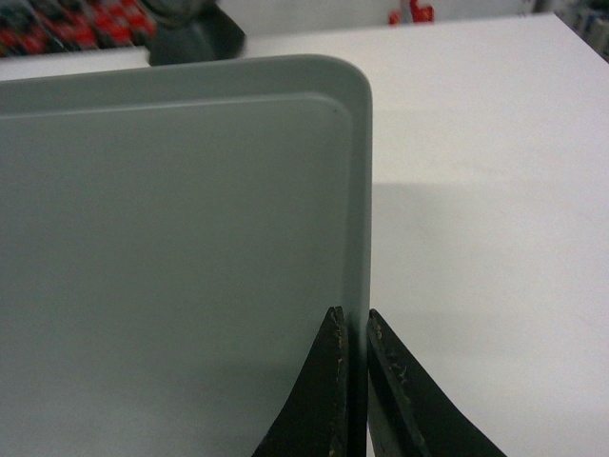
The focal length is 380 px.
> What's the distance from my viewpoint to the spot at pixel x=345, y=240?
Around 124 millimeters.
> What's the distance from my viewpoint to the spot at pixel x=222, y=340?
Around 111 millimeters.
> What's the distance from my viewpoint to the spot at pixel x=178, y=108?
Around 177 millimeters.
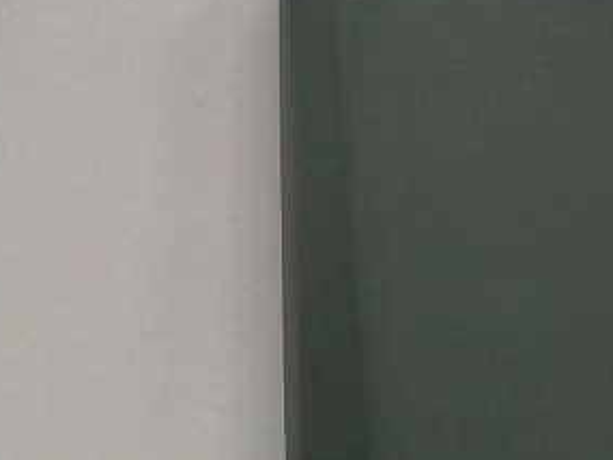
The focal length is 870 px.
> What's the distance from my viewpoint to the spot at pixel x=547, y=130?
Around 140 millimeters.
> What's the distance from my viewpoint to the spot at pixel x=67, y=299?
Around 154 millimeters.
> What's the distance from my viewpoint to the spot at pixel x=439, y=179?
Around 139 millimeters.
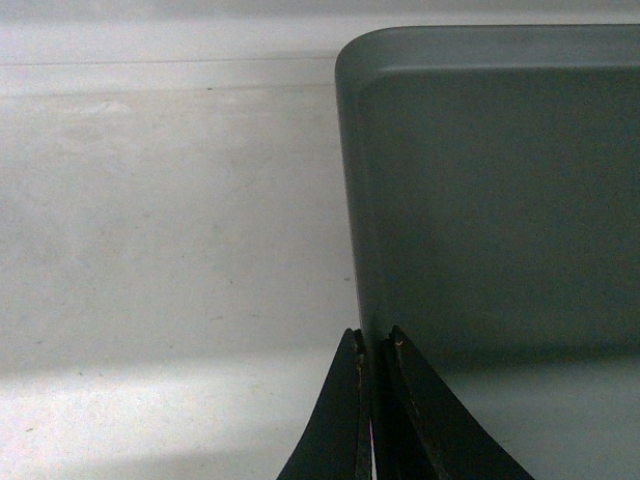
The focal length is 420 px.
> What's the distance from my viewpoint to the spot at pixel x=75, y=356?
Around 188 millimeters.
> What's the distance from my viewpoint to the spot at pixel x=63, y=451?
Around 163 millimeters.
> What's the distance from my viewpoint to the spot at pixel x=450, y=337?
Around 109 millimeters.
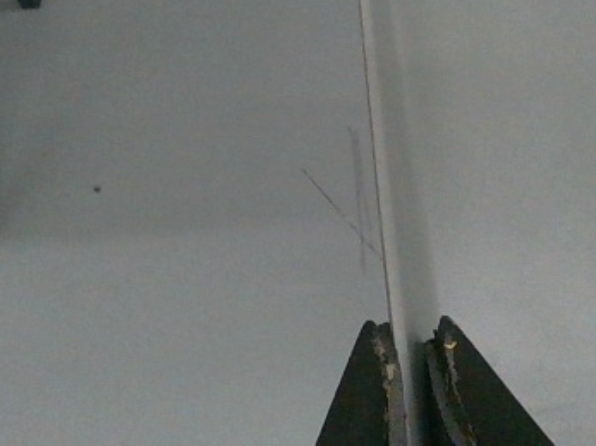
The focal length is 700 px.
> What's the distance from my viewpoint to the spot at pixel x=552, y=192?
Around 122 millimeters.
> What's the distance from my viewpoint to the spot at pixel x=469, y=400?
Around 80 millimeters.
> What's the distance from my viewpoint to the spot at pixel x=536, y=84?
Around 136 millimeters.
